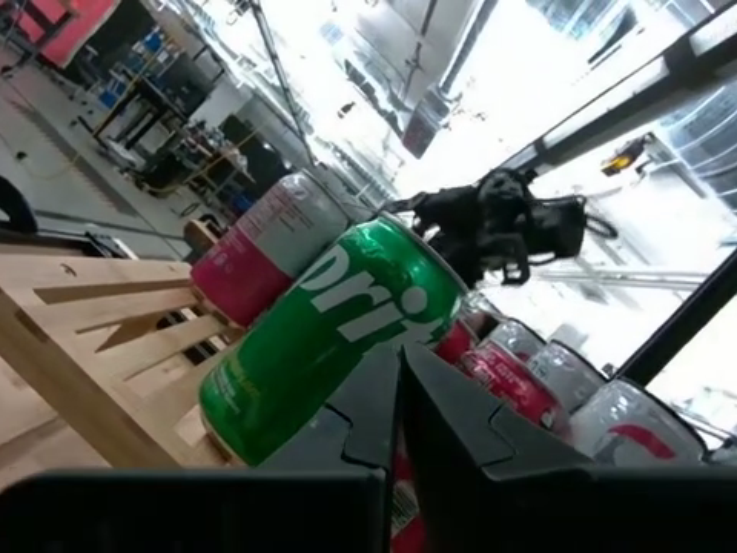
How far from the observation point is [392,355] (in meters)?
0.10

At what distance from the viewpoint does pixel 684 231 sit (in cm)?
412.7

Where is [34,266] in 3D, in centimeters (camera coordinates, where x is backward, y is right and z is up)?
(-21.2, -14.6, 0.4)

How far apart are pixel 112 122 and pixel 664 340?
238.99 inches

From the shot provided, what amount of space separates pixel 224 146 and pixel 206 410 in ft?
19.41

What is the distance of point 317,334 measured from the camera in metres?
0.20

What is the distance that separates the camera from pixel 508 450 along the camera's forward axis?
0.201ft

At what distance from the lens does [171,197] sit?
574.7 cm

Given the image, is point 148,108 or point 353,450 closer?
point 353,450

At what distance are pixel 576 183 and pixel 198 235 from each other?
3.89 m

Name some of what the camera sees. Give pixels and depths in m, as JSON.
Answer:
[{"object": "green can", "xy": [338, 332], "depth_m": 0.201}]

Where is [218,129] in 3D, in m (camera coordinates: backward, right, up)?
(-5.668, -1.721, 1.683)

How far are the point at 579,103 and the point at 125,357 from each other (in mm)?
3074

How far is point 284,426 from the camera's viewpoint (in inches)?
7.94

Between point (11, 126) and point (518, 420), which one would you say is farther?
point (11, 126)

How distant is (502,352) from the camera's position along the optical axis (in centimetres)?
27.6

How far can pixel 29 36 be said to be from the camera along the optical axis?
196.34 inches

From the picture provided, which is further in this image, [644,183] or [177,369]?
[644,183]
